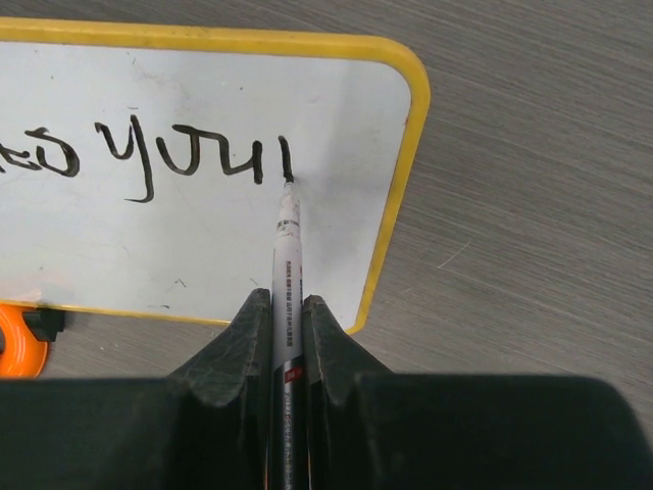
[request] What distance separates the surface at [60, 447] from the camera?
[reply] About 3.0cm.
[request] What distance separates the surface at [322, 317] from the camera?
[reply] About 11.7cm.
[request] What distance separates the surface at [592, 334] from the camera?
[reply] About 32.5cm.
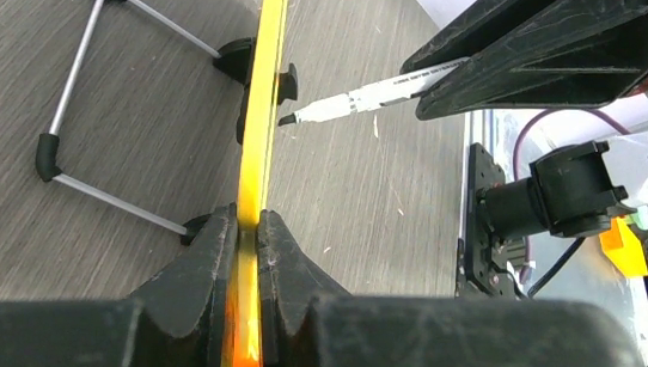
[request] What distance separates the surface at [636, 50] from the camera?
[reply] About 19.7cm.
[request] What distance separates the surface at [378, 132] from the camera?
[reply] About 53.4cm.
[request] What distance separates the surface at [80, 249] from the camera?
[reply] About 26.5cm.
